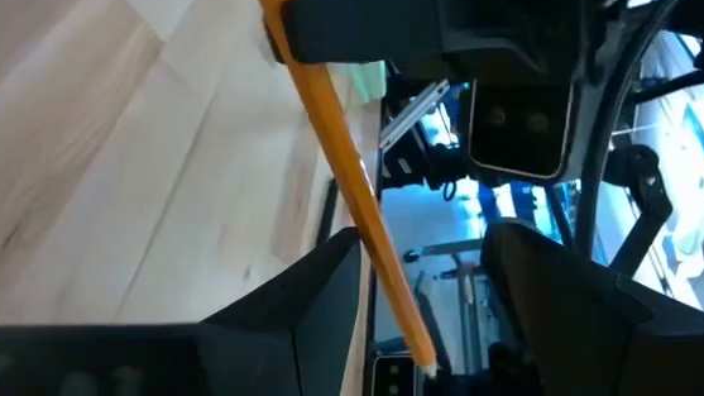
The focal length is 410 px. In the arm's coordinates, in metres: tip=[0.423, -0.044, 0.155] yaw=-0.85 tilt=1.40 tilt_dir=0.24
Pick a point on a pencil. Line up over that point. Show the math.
Pencil: at (336, 141)
Going straight down, the gripper lands at: (20, 322)
Offset right in the picture ≈ -0.038 m (as if seen from straight overhead; perspective puts the point's pixel right of the landing spot)
Offset up in the picture ≈ 0.007 m
Picture right, in the arm's axes = (cos(yaw), sin(yaw)) = (cos(-0.85), sin(-0.85)) = (0.660, -0.751)
Picture up, in the arm's axes = (-sin(yaw), cos(yaw)) = (0.751, 0.660)
Move = offset right × picture right + offset up × picture up = -0.038 × (0.660, -0.751) + 0.007 × (0.751, 0.660) = (-0.020, 0.033) m
New position = tip + move = (0.423, -0.044) + (-0.020, 0.033) = (0.403, -0.011) m
Length of the move = √((-0.020)² + 0.033²) = 0.039 m
Lined up before the move (within 0.02 m)? 0.039 ≥ 0.02, so no
